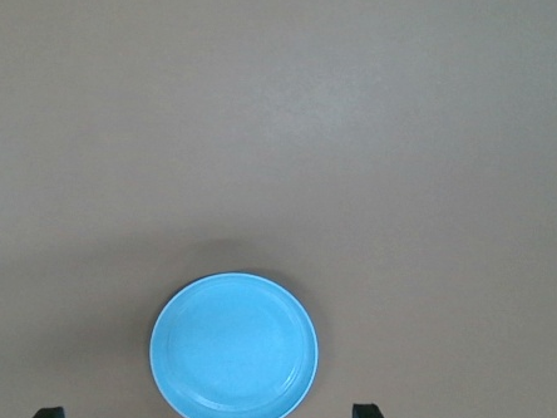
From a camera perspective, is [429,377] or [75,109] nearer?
[75,109]

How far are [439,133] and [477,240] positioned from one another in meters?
0.134

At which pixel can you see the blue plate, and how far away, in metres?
[235,353], 0.578 metres

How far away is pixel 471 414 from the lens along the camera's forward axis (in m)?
0.612

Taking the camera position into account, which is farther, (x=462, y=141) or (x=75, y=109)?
(x=462, y=141)

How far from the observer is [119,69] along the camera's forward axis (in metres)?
0.541

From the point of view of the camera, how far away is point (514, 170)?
0.586 meters

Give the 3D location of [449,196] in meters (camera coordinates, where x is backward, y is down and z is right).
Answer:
(-0.584, -0.014, 0.199)

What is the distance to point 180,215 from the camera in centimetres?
56.2

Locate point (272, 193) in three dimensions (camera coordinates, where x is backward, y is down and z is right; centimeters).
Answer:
(-56.8, -1.7, -0.7)

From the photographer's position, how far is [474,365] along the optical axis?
1.989 feet

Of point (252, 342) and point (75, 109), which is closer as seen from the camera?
point (75, 109)

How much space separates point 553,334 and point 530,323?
0.034 metres

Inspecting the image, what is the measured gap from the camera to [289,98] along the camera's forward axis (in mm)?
559

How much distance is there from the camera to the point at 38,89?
536 millimetres

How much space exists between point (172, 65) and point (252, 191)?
0.167 meters

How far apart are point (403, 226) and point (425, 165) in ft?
0.247

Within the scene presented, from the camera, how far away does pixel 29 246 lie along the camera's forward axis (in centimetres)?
55.1
